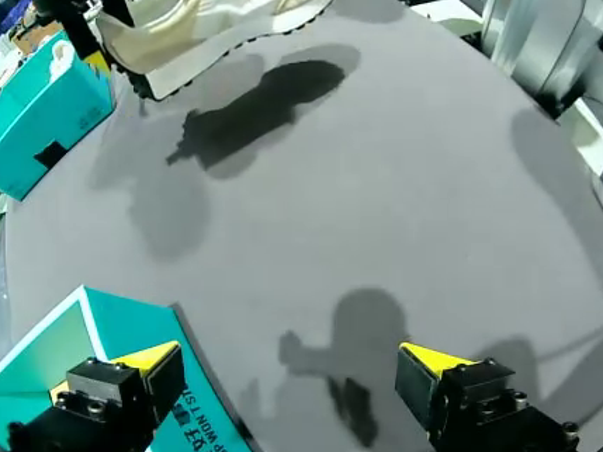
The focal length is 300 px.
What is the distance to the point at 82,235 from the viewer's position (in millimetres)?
361

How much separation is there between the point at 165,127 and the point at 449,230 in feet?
1.370

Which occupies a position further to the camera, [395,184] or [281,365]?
[395,184]

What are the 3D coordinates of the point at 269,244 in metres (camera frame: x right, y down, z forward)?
(-0.035, 0.020, 0.319)

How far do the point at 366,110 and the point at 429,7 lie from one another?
0.829 metres

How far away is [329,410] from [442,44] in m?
0.571

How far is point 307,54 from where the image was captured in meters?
0.425

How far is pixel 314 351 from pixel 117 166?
390mm

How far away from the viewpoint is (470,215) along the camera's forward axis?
0.302 metres

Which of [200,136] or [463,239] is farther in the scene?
[200,136]

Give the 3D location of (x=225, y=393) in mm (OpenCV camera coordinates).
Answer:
(-80, 174, 267)

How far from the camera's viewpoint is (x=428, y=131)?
0.347 metres

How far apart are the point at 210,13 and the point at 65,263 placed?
0.399 meters

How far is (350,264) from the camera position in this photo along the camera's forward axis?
11.86 inches

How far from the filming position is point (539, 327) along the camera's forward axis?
245 mm

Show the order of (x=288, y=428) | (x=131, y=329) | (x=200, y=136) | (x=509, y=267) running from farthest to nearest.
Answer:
(x=200, y=136) → (x=509, y=267) → (x=288, y=428) → (x=131, y=329)

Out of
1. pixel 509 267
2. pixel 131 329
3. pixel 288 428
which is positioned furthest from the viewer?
pixel 509 267

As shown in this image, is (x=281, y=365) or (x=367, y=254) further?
(x=367, y=254)

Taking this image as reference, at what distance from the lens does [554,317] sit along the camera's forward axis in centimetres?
24.4

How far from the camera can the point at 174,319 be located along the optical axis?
0.294 m

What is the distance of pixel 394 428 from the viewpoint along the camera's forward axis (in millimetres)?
236

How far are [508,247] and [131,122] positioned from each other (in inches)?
22.88

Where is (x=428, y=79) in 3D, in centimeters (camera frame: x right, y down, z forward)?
(18.8, -22.3, 38.0)
